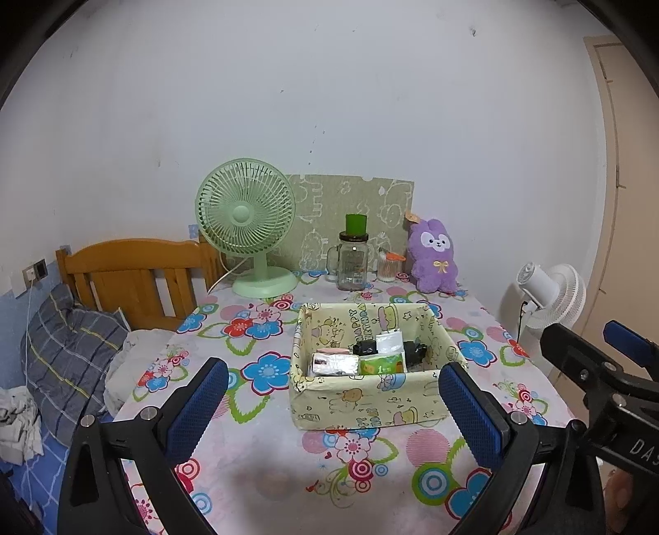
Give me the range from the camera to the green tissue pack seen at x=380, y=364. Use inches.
11.4
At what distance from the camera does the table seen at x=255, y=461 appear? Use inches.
9.0
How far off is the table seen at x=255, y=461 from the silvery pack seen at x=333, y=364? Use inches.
5.9
